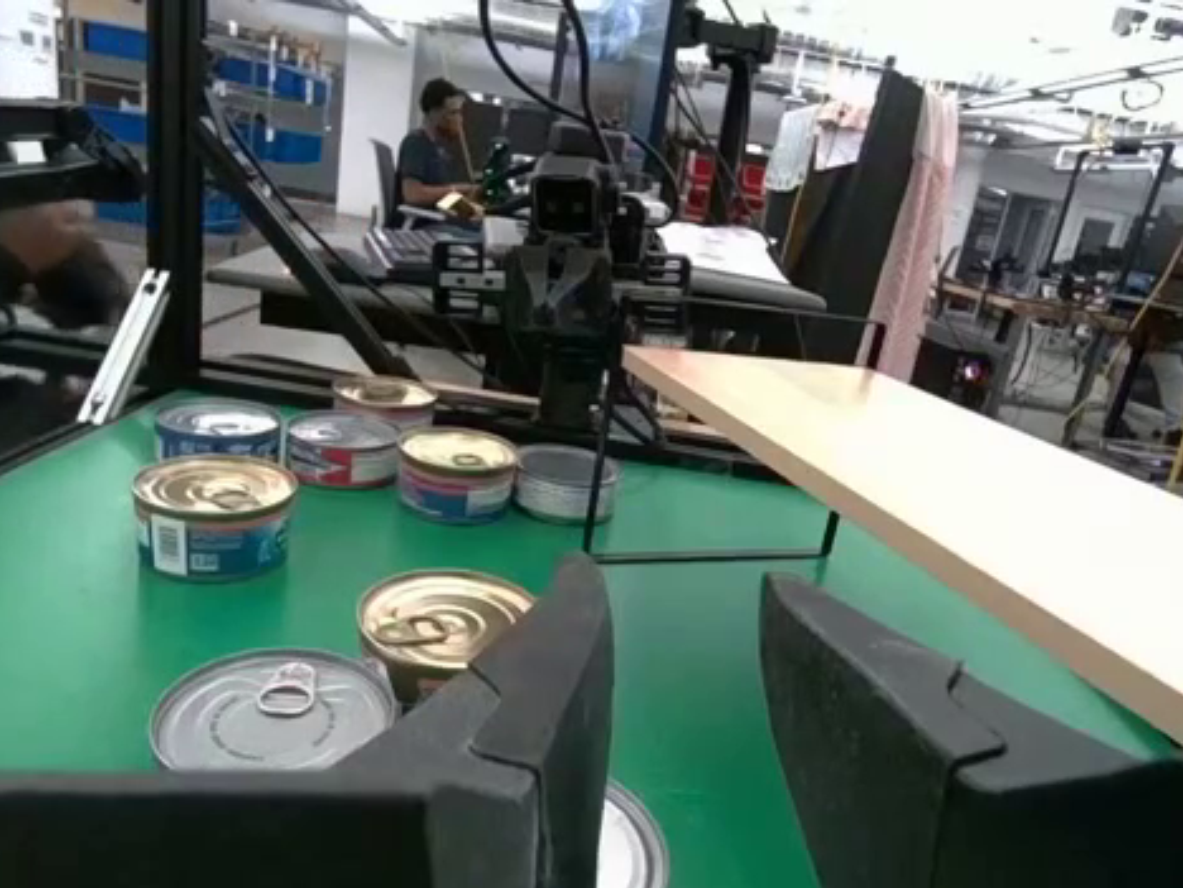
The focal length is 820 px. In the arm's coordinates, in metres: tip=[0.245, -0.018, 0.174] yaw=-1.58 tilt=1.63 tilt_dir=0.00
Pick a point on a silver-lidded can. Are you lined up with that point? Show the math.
Silver-lidded can: pixel (635, 858)
Going straight down, the gripper lands: below the picture
Error right in the picture ~ 0.024 m
Error up in the picture ~ 0.117 m
Picture right, in the arm's axes = (cos(yaw), sin(yaw)) = (cos(-1.58), sin(-1.58)) = (-0.009, -1.000)
Picture up, in the arm's axes = (-sin(yaw), cos(yaw)) = (1.000, -0.009)
Move = error right * picture right + error up * picture up = 0.024 * (-0.009, -1.000) + 0.117 * (1.000, -0.009) = (0.117, -0.025) m
Goal = tip + move = (0.245, -0.018) + (0.117, -0.025) = (0.362, -0.043) m
Distance to move = sqrt(0.117**2 + (-0.025)**2) = 0.120 m
Lined up (within 0.02 m)? 0.120 >= 0.02, so no
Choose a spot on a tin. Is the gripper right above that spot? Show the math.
Tin: pixel (276, 709)
Going straight down, the gripper lands: below the picture
Error right in the picture ~ -0.112 m
Error up in the picture ~ 0.169 m
Picture right, in the arm's axes = (cos(yaw), sin(yaw)) = (cos(-1.58), sin(-1.58)) = (-0.009, -1.000)
Picture up, in the arm's axes = (-sin(yaw), cos(yaw)) = (1.000, -0.009)
Move = error right * picture right + error up * picture up = -0.112 * (-0.009, -1.000) + 0.169 * (1.000, -0.009) = (0.170, 0.110) m
Goal = tip + move = (0.245, -0.018) + (0.170, 0.110) = (0.415, 0.092) m
Distance to move = sqrt(0.170**2 + 0.110**2) = 0.202 m
Lined up (within 0.02 m)? 0.202 >= 0.02, so no
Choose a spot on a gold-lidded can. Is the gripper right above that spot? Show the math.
Gold-lidded can: pixel (438, 610)
Going straight down, the gripper lands: below the picture
Error right in the picture ~ -0.066 m
Error up in the picture ~ 0.239 m
Picture right, in the arm's axes = (cos(yaw), sin(yaw)) = (cos(-1.58), sin(-1.58)) = (-0.009, -1.000)
Picture up, in the arm's axes = (-sin(yaw), cos(yaw)) = (1.000, -0.009)
Move = error right * picture right + error up * picture up = -0.066 * (-0.009, -1.000) + 0.239 * (1.000, -0.009) = (0.240, 0.064) m
Goal = tip + move = (0.245, -0.018) + (0.240, 0.064) = (0.485, 0.046) m
Distance to move = sqrt(0.240**2 + 0.064**2) = 0.248 m
Lined up (within 0.02 m)? 0.248 >= 0.02, so no
